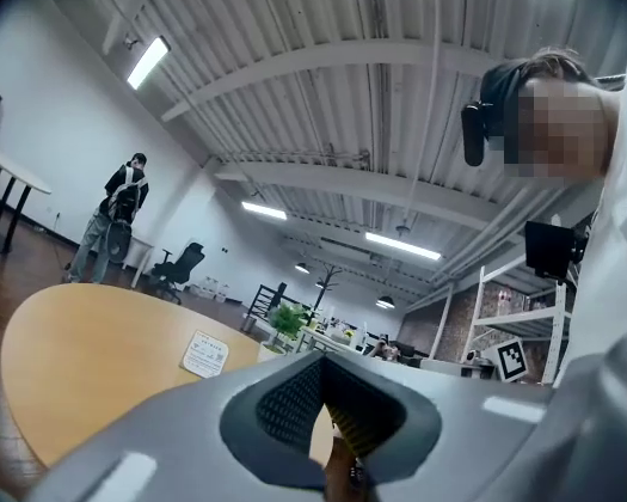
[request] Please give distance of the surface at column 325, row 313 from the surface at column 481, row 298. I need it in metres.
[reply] 1.89 meters.
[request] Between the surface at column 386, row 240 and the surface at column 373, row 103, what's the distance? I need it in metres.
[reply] 1.93 meters.
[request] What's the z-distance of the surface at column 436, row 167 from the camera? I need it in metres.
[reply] 1.84 meters.
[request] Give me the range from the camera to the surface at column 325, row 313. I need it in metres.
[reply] 2.41 meters.
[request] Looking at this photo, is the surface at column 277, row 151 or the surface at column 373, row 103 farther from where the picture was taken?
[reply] The surface at column 277, row 151.
